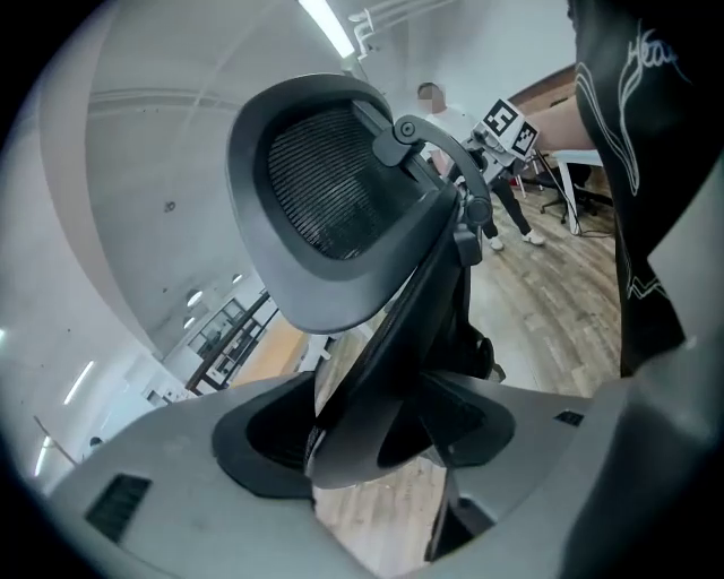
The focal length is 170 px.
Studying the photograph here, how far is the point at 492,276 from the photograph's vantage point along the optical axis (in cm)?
134.5

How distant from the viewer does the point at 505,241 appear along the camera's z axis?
1545 millimetres

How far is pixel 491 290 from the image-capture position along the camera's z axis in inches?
49.22

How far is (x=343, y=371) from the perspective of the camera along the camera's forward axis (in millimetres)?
1631

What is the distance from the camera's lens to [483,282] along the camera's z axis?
4.494 feet

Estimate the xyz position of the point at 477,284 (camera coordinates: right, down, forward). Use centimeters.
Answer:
(102.7, -4.0, 139.3)

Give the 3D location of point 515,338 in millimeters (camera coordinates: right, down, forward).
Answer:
(957, 319, 861)

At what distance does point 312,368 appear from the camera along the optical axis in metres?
1.818

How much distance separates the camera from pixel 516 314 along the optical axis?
0.962m

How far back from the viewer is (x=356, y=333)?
2.028 m

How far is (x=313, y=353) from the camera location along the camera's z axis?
190.8 centimetres

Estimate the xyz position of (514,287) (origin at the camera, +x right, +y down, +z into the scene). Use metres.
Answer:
(1.194, -0.008, 1.116)
